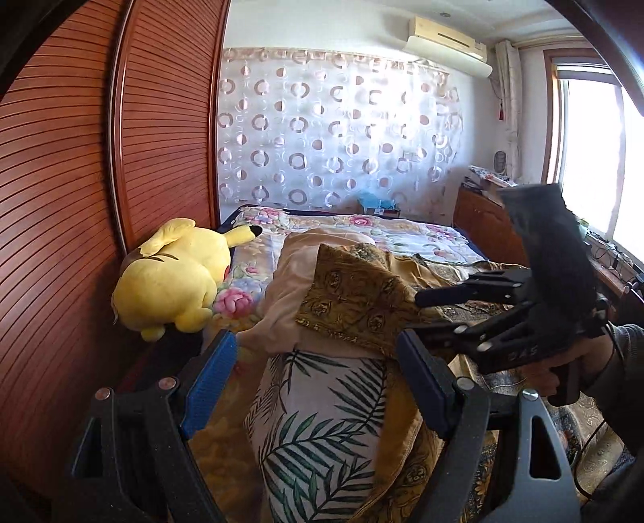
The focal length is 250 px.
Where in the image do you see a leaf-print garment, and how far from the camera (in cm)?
(322, 435), 17.4 cm

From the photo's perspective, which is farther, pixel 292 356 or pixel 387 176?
pixel 387 176

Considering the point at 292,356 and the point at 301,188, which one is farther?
the point at 301,188

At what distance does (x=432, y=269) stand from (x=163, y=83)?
89.7 cm

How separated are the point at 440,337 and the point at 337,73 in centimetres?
211.7

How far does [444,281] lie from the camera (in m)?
0.391

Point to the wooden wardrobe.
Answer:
(81, 181)

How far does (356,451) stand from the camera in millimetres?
160

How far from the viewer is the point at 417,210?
6.847 feet

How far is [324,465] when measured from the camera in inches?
5.89

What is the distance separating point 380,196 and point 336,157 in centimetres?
50.6

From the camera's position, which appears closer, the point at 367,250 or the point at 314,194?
the point at 367,250

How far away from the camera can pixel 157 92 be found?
48.5cm

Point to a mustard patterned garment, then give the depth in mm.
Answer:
(354, 298), 260 mm

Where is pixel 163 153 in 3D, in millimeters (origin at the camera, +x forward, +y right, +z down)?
(623, -486, -373)

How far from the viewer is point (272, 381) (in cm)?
25.3

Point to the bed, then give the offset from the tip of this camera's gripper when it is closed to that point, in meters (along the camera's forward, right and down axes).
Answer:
(403, 237), offset (1.164, 0.478, -0.213)

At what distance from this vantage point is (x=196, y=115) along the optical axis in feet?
2.580

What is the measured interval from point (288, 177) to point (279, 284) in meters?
1.794

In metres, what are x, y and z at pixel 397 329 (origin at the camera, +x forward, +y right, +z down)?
(0.234, 0.081, 0.059)

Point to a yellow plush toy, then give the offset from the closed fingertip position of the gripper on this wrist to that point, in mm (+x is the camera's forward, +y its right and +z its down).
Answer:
[173, 278], offset (316, -288, -19)

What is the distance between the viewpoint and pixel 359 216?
1.462 m
